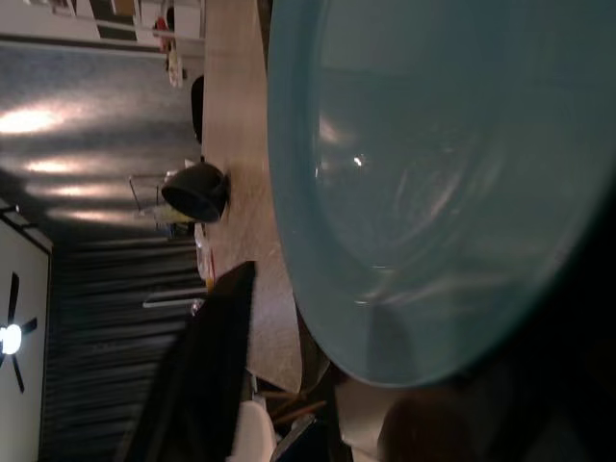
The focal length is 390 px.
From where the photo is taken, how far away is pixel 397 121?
0.122 metres

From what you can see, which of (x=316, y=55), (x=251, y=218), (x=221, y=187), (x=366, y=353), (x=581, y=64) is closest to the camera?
(x=581, y=64)

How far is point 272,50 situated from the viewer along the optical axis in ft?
0.664

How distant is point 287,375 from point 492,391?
0.169m

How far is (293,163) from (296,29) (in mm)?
65

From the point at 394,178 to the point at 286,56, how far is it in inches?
4.22

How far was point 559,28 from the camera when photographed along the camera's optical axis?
68 millimetres

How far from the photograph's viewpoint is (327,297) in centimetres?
16.0

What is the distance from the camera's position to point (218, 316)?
0.079 meters

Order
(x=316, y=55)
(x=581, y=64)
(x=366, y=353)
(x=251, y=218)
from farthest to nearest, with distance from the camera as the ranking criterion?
(x=251, y=218), (x=316, y=55), (x=366, y=353), (x=581, y=64)

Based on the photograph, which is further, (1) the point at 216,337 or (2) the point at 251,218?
(2) the point at 251,218

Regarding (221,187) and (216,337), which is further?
(221,187)

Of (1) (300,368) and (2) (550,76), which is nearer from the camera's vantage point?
(2) (550,76)

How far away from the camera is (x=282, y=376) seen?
246 millimetres

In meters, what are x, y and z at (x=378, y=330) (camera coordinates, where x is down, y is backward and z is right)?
(0.033, -0.121, 0.022)

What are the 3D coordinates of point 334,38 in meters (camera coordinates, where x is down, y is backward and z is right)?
(-0.081, -0.169, 0.011)

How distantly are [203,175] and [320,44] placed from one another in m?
0.408

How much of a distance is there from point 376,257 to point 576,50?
86 millimetres

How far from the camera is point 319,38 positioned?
0.183 m

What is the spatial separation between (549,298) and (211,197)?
496 millimetres

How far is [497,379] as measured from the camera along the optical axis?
0.084 metres

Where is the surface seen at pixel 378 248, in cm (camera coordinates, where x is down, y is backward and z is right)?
(0.8, -13.8, 2.5)

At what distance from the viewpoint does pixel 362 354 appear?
124mm
